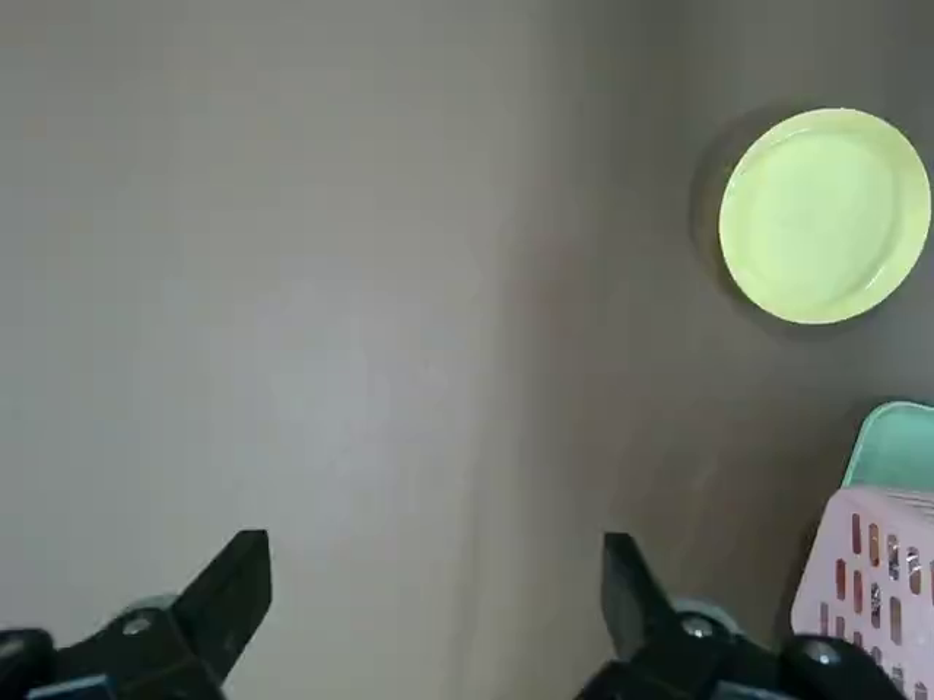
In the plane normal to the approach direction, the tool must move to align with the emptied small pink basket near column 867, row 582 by three hundred sixteen millimetres right and one hundred sixty-one millimetres down.
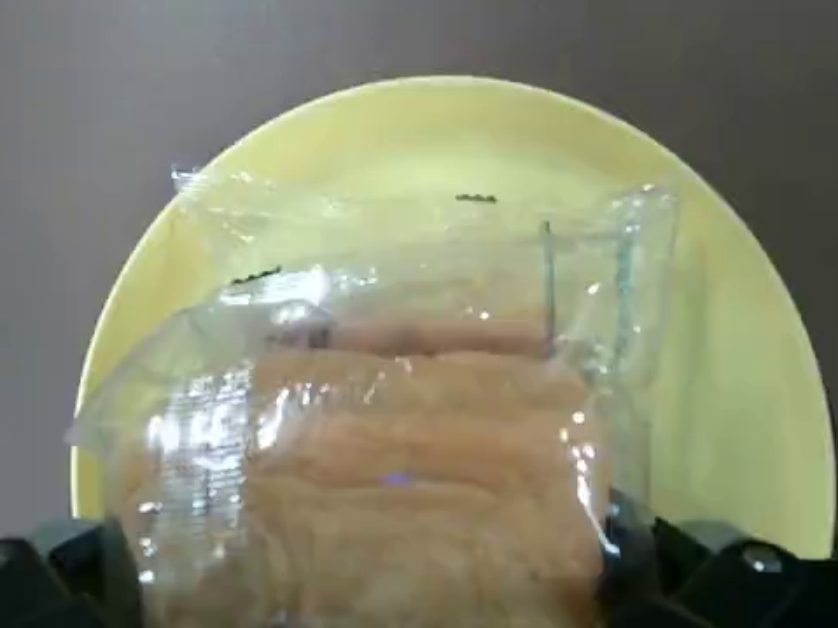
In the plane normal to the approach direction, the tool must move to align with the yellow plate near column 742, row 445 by eighty millimetres right and six millimetres down.
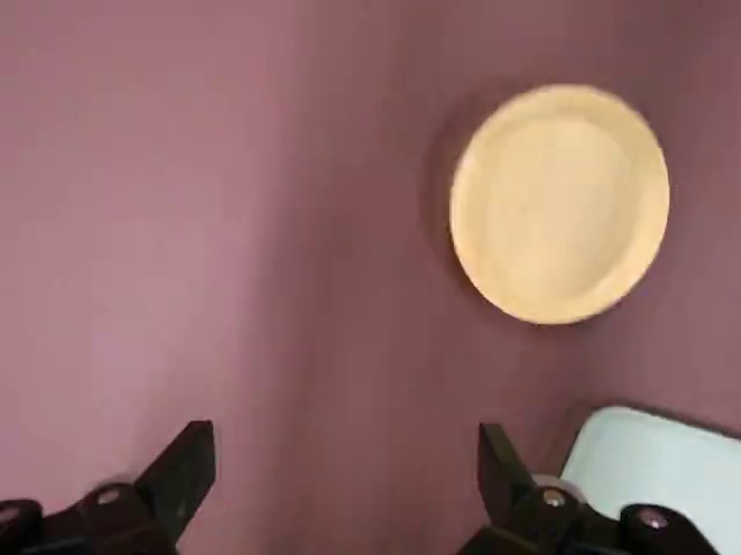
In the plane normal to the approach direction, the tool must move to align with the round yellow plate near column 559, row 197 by one hundred sixty millimetres right and ninety-five millimetres up.
